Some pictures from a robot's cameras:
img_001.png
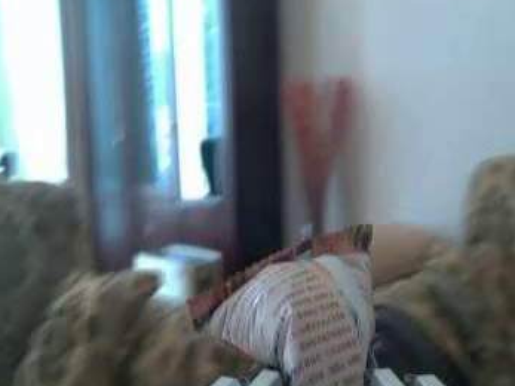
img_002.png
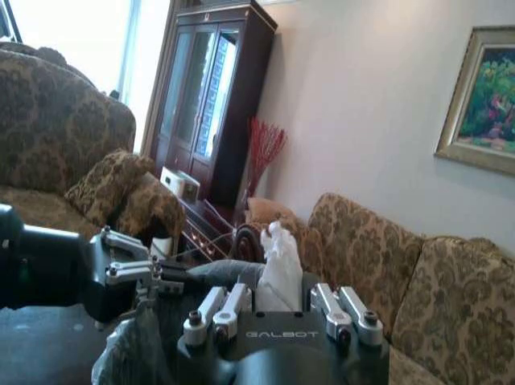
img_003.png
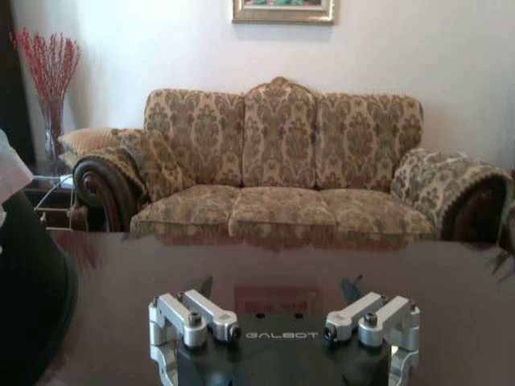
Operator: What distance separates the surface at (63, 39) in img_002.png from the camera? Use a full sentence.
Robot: The surface at (63, 39) in img_002.png lies at roughly 3.12 metres from the camera.
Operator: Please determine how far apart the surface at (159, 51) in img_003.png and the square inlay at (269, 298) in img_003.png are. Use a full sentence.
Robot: Between the surface at (159, 51) in img_003.png and the square inlay at (269, 298) in img_003.png, the distance is 2.04 metres.
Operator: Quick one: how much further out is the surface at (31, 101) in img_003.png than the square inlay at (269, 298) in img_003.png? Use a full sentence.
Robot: The surface at (31, 101) in img_003.png sits deeper in the scene than the square inlay at (269, 298) in img_003.png, by 1.63 metres.
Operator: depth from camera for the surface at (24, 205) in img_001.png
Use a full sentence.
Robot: The camera sees the surface at (24, 205) in img_001.png at a depth of 1.57 metres.
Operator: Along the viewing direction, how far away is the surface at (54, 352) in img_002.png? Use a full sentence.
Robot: Along the camera's viewing axis, the surface at (54, 352) in img_002.png is 0.59 metres out.
